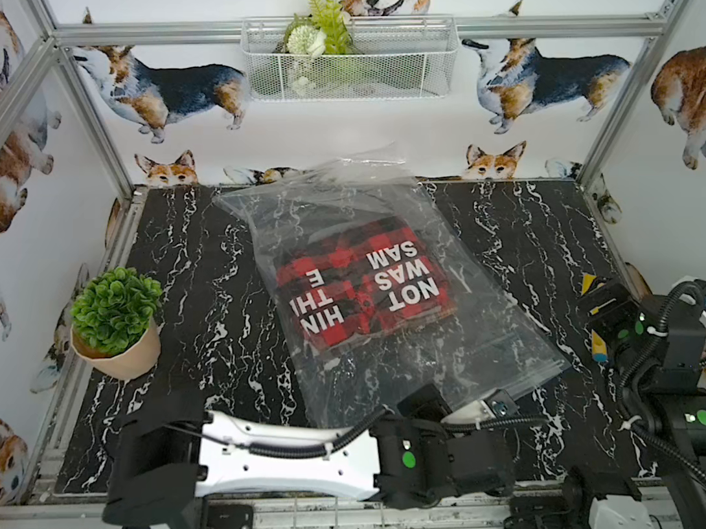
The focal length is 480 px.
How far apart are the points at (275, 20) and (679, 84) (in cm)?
79.7
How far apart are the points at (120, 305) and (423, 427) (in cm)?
55.9
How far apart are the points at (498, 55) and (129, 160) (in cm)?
90.0
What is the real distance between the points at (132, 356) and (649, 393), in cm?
75.8
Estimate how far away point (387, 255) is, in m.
0.977
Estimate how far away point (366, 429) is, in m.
0.499
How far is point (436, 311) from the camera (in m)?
0.958
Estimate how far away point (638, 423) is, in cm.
52.4
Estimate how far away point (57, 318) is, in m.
0.962
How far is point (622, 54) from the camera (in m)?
1.025
